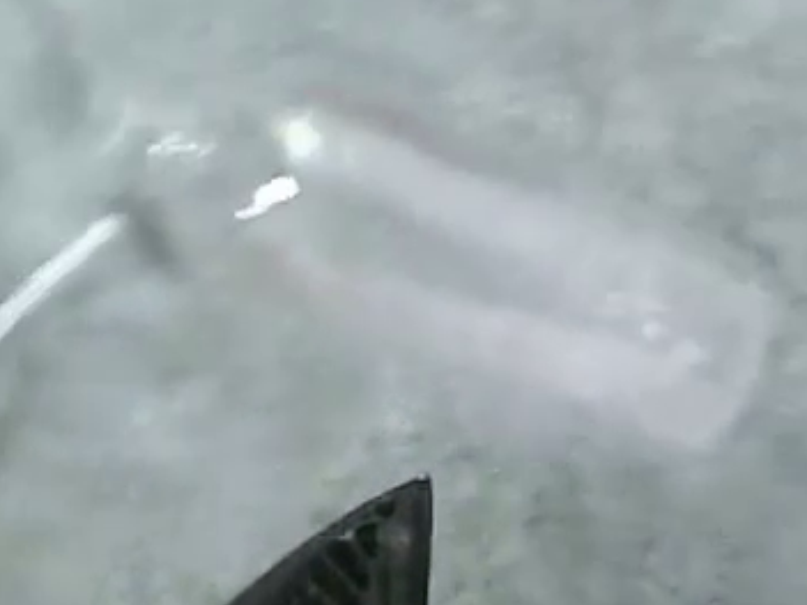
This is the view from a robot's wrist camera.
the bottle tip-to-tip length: 134 mm.
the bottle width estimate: 40 mm.
